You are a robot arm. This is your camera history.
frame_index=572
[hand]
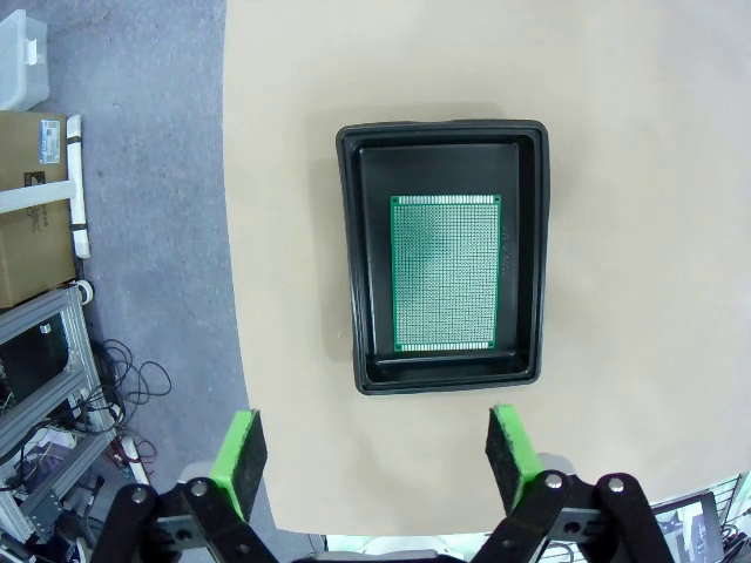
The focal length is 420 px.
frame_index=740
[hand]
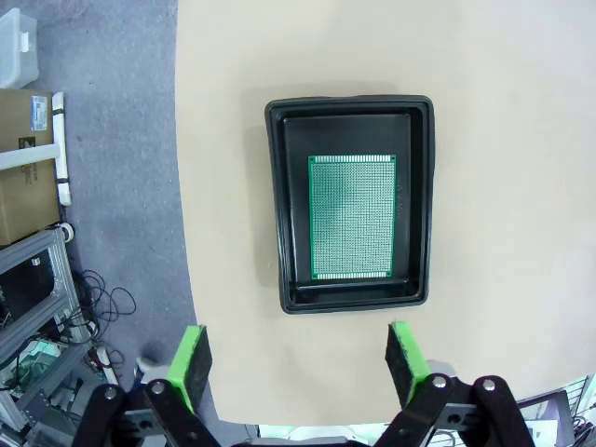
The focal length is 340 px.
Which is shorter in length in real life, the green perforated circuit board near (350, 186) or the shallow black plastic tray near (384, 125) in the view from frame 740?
The green perforated circuit board
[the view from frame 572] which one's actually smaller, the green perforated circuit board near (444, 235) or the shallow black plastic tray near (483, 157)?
The green perforated circuit board
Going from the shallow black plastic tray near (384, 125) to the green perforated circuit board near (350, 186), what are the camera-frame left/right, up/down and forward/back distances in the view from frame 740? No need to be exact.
3 cm to the left / 5 cm down / 2 cm forward
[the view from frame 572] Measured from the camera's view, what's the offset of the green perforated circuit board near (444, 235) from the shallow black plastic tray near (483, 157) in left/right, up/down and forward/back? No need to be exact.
3 cm to the left / 5 cm down / 2 cm forward
